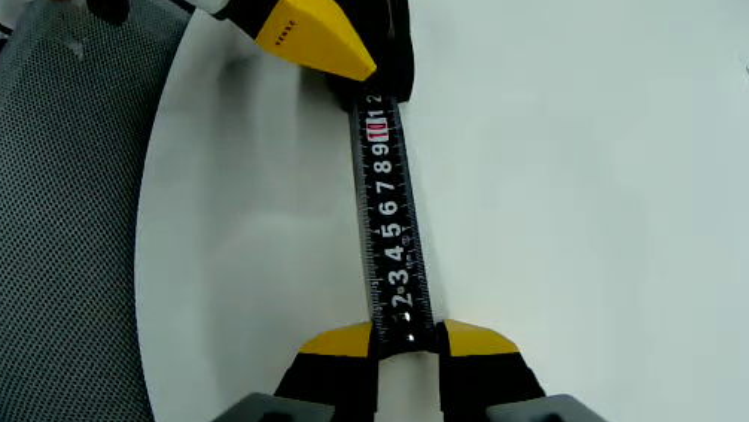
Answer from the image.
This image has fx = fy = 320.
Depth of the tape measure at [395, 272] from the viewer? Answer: 120 mm.
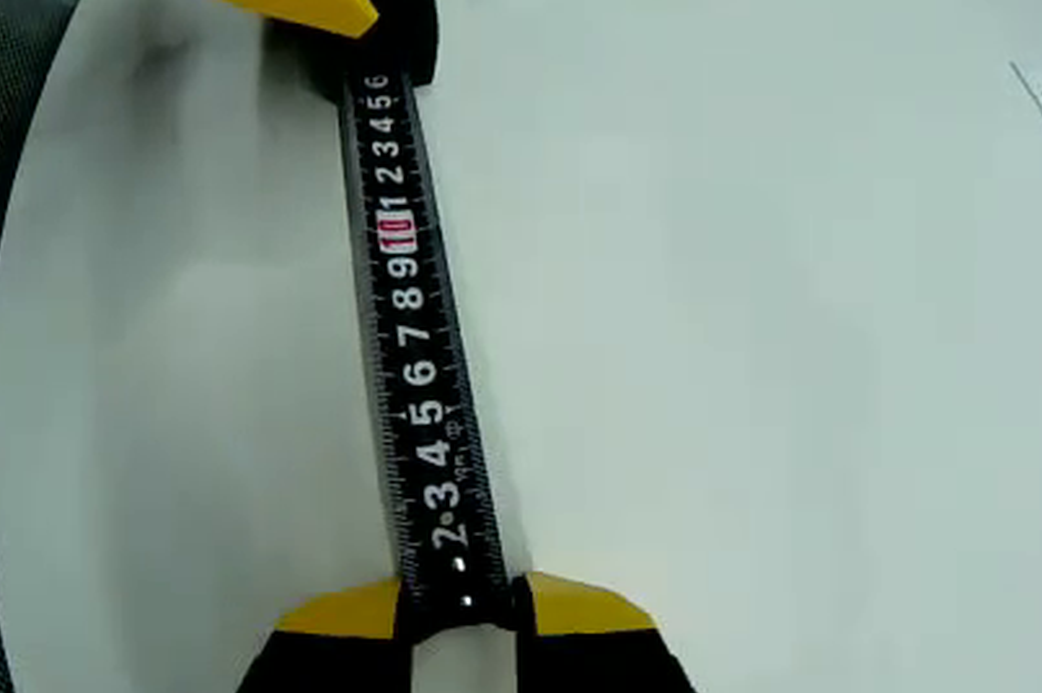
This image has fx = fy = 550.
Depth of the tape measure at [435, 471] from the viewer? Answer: 121 mm.
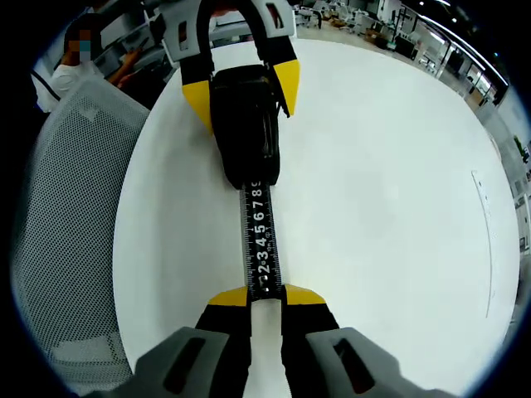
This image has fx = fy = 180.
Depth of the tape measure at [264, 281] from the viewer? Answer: 115 mm.
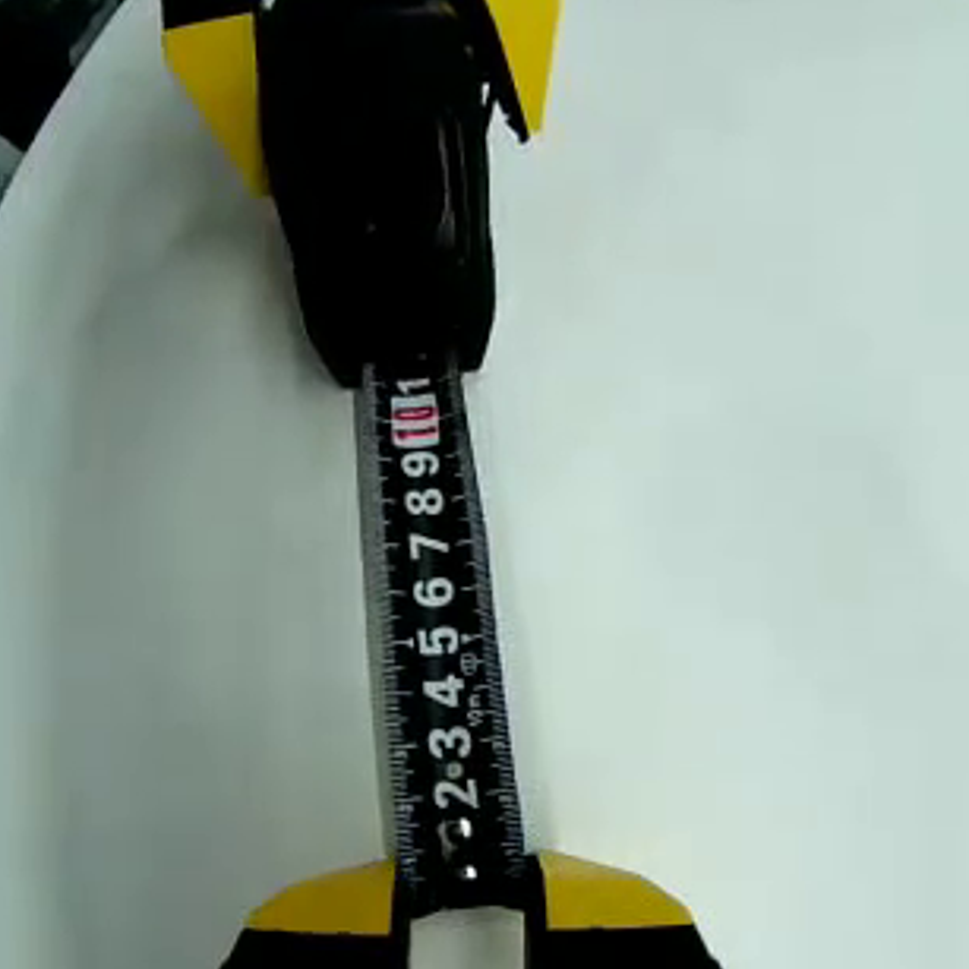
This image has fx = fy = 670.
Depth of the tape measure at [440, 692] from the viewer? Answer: 127 mm.
